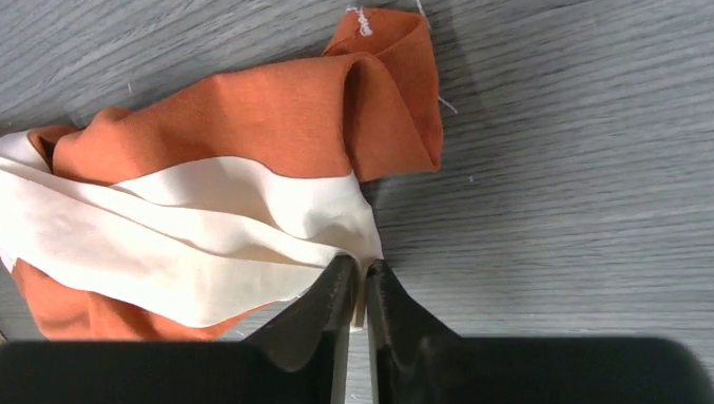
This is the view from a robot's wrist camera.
Prompt: Which has the larger depth value, pixel 447,267 or pixel 643,252?
A. pixel 643,252
B. pixel 447,267
Response: B. pixel 447,267

Prompt: Which is nearer to us in this shot, pixel 336,205 or pixel 25,308?
A. pixel 336,205
B. pixel 25,308
Response: A. pixel 336,205

Prompt: Report the point-to-point distance between pixel 526,94 and pixel 25,308.
A. 12.2 centimetres
B. 31.6 centimetres
C. 7.6 centimetres
D. 19.7 centimetres
Response: B. 31.6 centimetres

Prompt: Checking: how far is pixel 526,94 from my camera right now?
A. 10.8 centimetres
B. 6.4 centimetres
Response: A. 10.8 centimetres

Prompt: How far into the scene is pixel 335,160, counting from the camera?
A. 20.2 centimetres
B. 11.7 centimetres
Response: B. 11.7 centimetres

